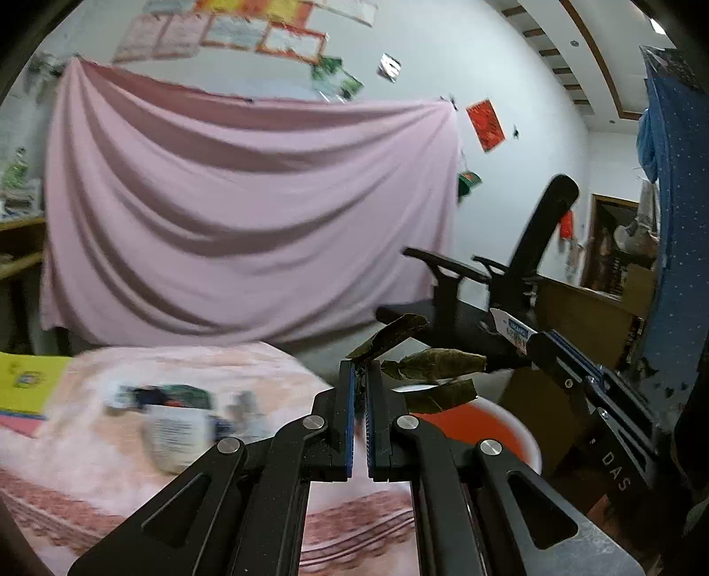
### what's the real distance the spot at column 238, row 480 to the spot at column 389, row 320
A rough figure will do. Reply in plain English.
In the real scene, the spot at column 238, row 480 and the spot at column 389, row 320 are separated by 76 centimeters, point to point.

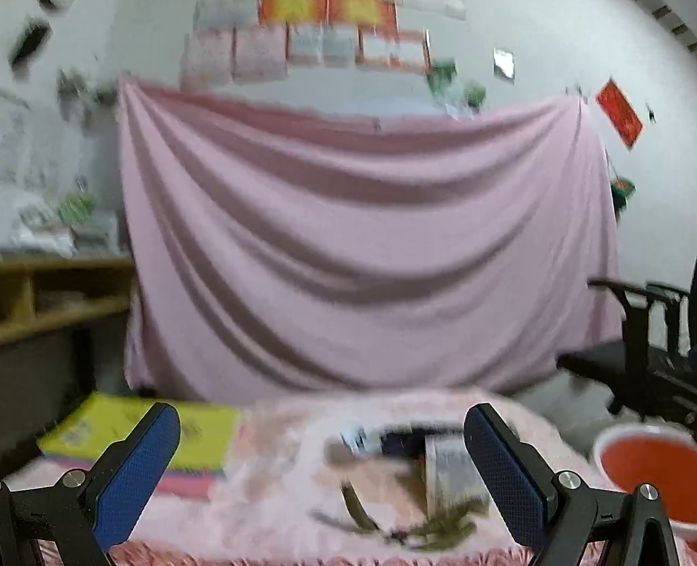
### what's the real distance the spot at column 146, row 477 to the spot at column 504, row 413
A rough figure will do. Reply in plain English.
In the real scene, the spot at column 146, row 477 and the spot at column 504, row 413 are separated by 39 centimeters, point to point.

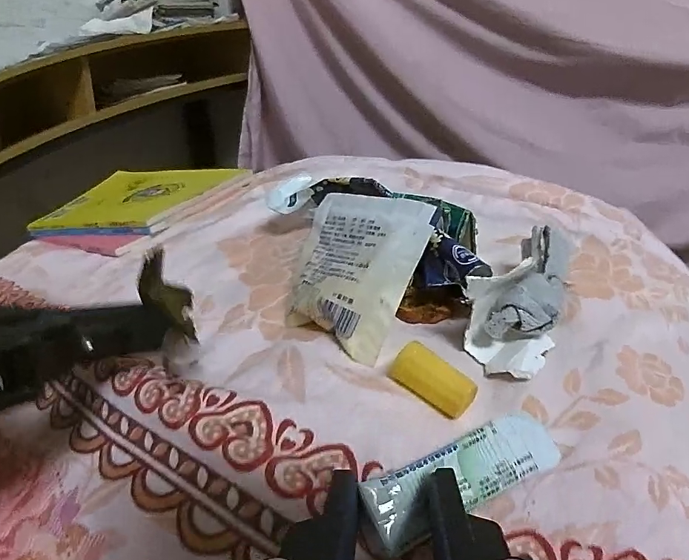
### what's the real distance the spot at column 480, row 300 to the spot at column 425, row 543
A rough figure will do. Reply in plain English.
In the real scene, the spot at column 480, row 300 and the spot at column 425, row 543 are separated by 10 centimeters, point to point.

